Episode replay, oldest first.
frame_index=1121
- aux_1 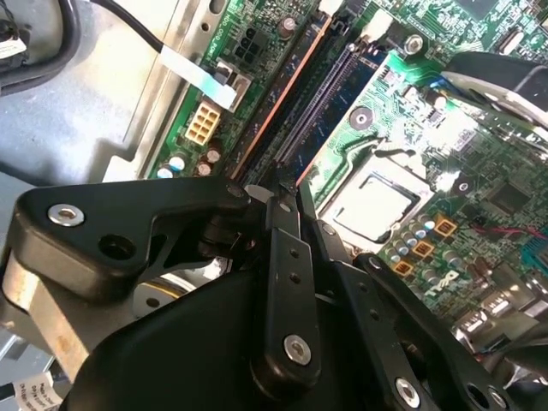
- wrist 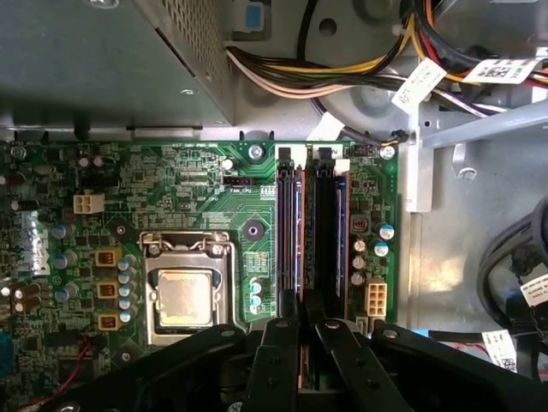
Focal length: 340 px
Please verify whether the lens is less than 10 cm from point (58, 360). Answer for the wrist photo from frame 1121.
No.
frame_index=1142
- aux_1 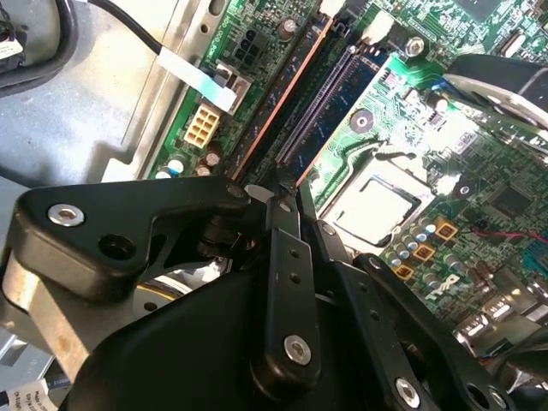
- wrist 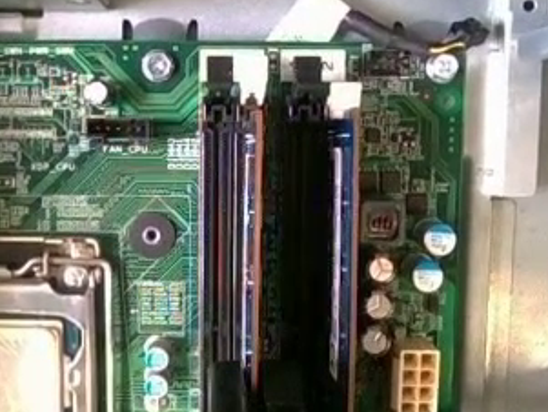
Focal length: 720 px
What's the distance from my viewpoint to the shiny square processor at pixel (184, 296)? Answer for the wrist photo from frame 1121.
Approximately 19.0 cm.
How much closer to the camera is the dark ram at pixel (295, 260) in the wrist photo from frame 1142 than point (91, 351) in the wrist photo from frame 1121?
2.8 cm.
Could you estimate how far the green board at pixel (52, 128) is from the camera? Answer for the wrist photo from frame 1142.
Approximately 18.0 cm.
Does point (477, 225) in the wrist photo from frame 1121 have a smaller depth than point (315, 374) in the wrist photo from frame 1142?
No.
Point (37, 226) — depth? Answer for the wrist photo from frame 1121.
Approximately 19.2 cm.
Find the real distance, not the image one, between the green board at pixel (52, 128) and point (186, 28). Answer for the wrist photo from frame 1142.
Approximately 4.4 cm.
